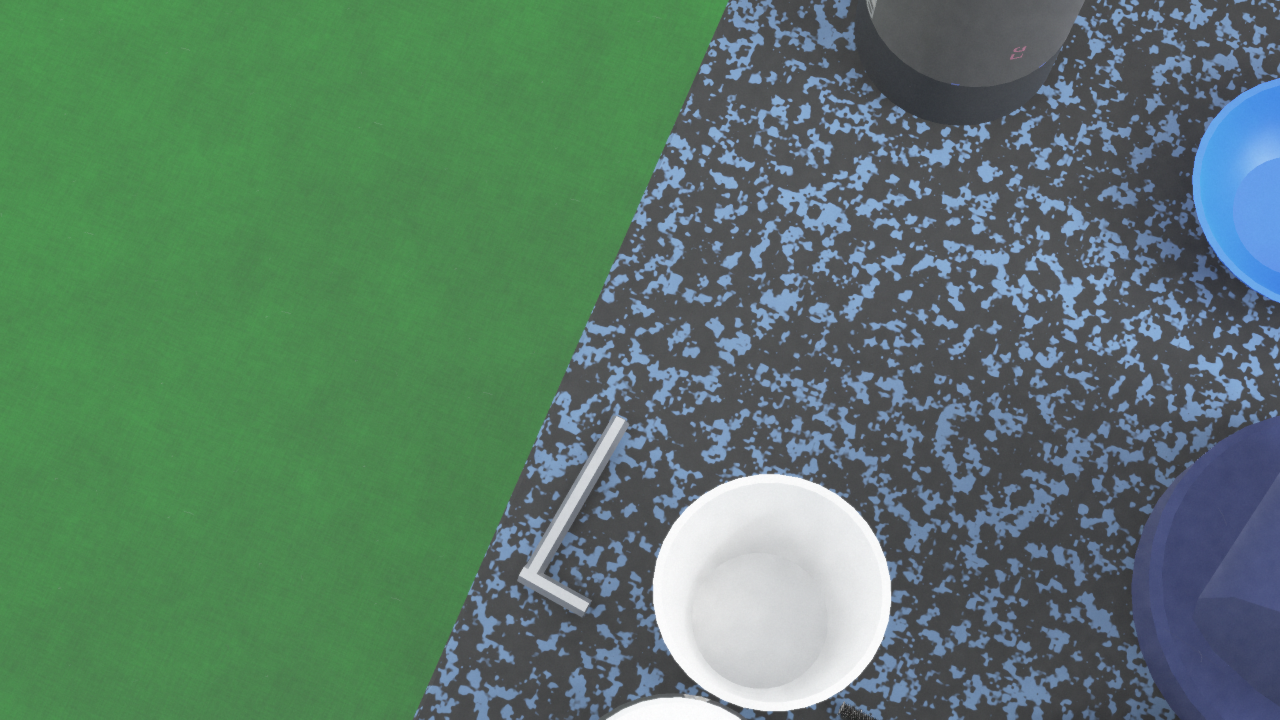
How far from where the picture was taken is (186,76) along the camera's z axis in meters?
1.515

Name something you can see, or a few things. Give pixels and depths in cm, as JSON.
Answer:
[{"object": "hex key", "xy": [565, 521], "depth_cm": 76.0}]

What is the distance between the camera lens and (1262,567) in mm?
614

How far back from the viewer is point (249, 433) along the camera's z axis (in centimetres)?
143.4

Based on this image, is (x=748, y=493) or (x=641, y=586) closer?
(x=748, y=493)

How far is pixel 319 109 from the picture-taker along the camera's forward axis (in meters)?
1.507

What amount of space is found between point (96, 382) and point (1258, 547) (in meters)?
1.026

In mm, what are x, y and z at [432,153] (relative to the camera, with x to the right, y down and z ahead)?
(-162, -162, 1497)

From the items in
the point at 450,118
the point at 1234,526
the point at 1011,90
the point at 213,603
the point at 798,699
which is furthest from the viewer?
the point at 450,118

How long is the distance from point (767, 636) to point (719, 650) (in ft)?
0.065

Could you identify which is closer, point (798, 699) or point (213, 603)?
point (798, 699)

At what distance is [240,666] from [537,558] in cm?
69.3

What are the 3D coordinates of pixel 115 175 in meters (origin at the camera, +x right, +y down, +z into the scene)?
(-0.409, -0.144, 1.492)

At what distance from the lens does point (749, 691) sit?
720mm

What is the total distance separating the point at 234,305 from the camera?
1.462 meters

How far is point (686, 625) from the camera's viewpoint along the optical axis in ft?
2.410

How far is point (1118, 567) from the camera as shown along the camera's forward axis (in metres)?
0.762

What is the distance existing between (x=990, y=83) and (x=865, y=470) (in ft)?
0.540
